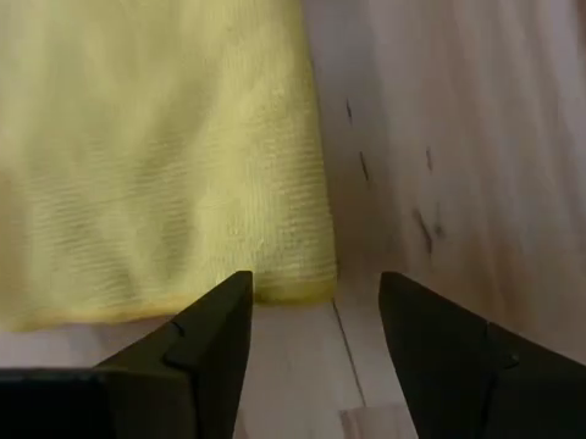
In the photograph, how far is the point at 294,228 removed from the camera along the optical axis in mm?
112

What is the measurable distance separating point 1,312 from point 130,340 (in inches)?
1.75

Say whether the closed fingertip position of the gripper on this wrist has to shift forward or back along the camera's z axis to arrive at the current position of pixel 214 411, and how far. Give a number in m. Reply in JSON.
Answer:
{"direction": "back", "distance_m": 0.041}

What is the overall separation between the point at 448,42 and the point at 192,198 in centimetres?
9.2

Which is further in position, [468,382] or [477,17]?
[477,17]

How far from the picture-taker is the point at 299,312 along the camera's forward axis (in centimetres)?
13.2

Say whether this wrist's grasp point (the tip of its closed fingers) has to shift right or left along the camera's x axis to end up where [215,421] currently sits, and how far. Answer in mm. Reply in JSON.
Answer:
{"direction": "left", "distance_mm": 22}

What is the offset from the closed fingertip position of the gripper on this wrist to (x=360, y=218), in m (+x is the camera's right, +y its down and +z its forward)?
(0.013, -0.020, 0.018)

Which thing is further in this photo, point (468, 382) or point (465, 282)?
point (465, 282)

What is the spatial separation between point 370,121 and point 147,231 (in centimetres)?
7.9

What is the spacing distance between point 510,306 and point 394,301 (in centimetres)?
5.3

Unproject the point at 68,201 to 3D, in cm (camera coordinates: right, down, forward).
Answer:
(-7.4, -0.6, 12.9)

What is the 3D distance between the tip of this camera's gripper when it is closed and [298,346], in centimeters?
3.3

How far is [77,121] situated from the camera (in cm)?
12.8

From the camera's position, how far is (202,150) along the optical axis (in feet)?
0.404

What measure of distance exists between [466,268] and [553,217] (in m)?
0.029

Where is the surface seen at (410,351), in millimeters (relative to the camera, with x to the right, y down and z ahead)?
(25, 29, 86)

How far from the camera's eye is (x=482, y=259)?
0.404ft

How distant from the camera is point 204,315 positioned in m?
0.075

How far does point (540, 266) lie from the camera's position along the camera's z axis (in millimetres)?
121

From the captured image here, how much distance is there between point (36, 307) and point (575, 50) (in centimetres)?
18.9

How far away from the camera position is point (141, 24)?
124 millimetres

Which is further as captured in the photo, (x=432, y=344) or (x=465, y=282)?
(x=465, y=282)

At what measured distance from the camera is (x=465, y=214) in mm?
123

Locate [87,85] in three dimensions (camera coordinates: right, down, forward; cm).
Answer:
(-6.7, -4.4, 12.8)
